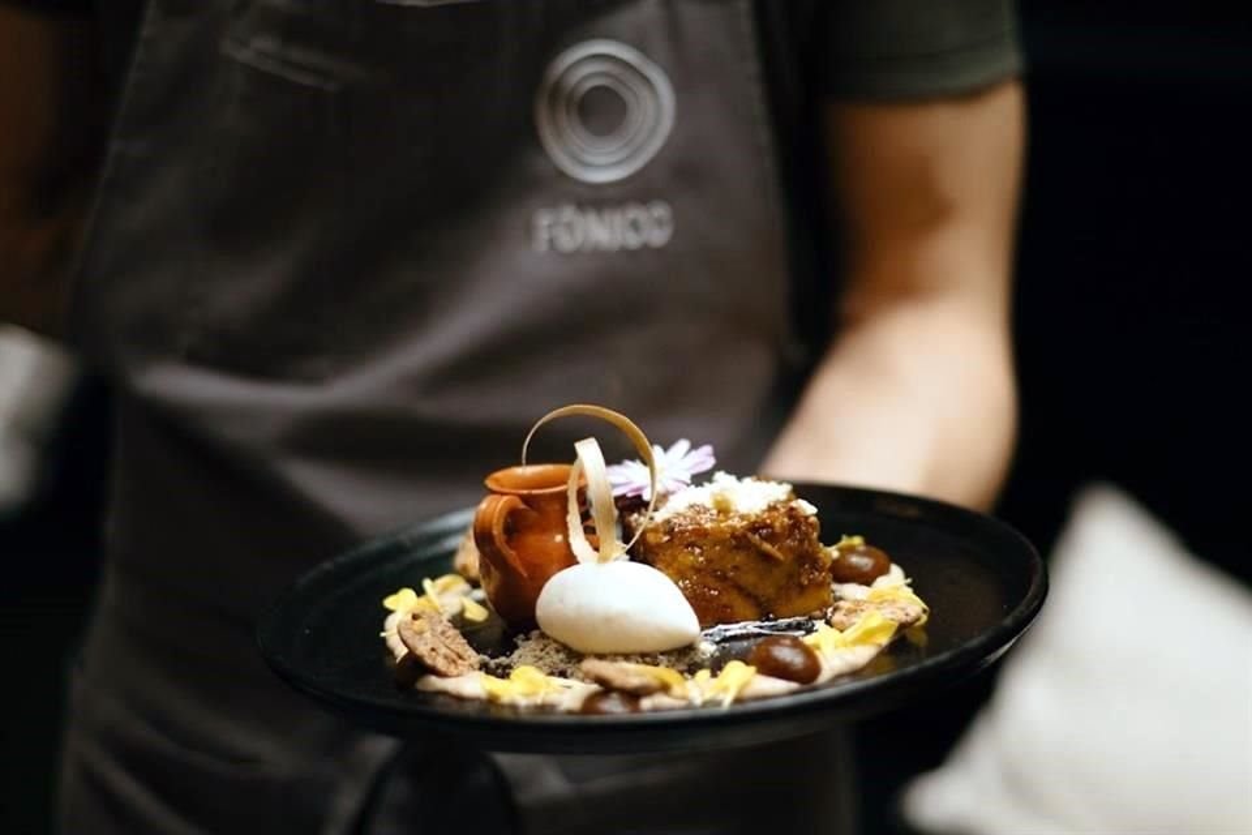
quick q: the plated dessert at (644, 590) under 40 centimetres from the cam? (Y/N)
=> N
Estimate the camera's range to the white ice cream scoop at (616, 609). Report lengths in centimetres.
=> 79 centimetres
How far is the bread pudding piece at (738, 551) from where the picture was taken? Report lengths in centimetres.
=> 83 centimetres
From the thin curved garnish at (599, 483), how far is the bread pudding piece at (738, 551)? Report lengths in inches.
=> 2 inches
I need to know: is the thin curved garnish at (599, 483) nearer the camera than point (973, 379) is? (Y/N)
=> Y
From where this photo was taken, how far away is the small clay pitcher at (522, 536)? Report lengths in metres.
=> 0.83 metres
